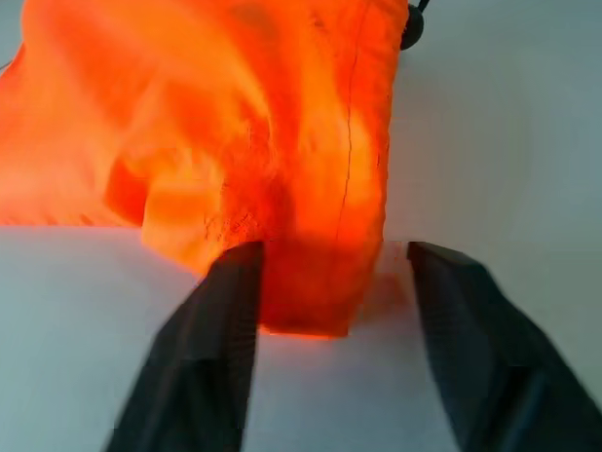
[request] camera distance: pixel column 236, row 170 less than pixel column 310, row 398?
[reply] No
[request] Depth of pixel column 333, row 18 from the viewer? Tell me briefly.
[reply] I'd estimate 107 millimeters.
[request] Distance from camera to pixel column 422, row 364: does it exceed 43 millimeters?
[reply] Yes
